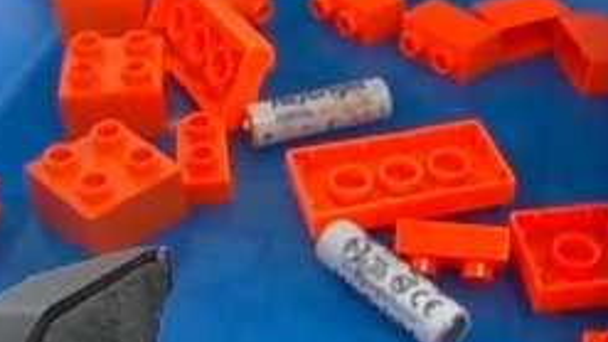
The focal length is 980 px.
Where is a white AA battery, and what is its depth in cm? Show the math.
Location: (348, 252)
Endpoints: (322, 232), (458, 338)
Span in the image = √((458 - 322)² + (338 - 232)²) = 172 px
Actual span ≈ 4.5 cm
Distance from the camera = focal length × actual span / span in the image = 980 × 4.5 / 172 = 25.6 cm
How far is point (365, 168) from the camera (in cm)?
27.9
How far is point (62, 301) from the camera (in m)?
0.08
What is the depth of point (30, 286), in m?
0.08
